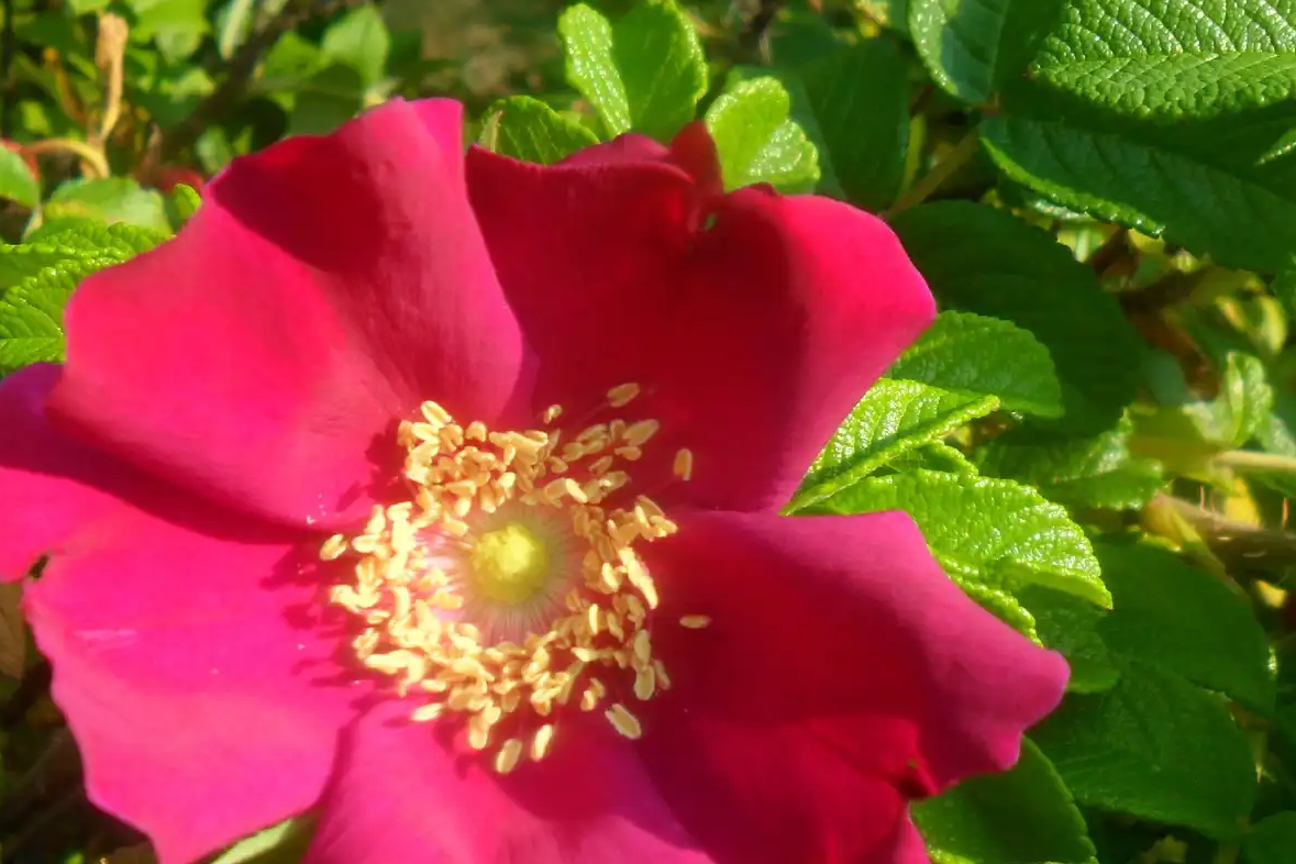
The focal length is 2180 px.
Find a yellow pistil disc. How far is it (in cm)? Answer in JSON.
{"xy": [509, 578], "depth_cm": 17.9}
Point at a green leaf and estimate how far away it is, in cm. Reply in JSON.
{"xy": [1285, 20], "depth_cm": 16.7}
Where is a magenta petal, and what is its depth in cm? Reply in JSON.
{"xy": [828, 726], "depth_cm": 15.2}
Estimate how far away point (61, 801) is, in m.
0.18
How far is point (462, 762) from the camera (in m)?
0.16
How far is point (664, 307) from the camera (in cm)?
15.6
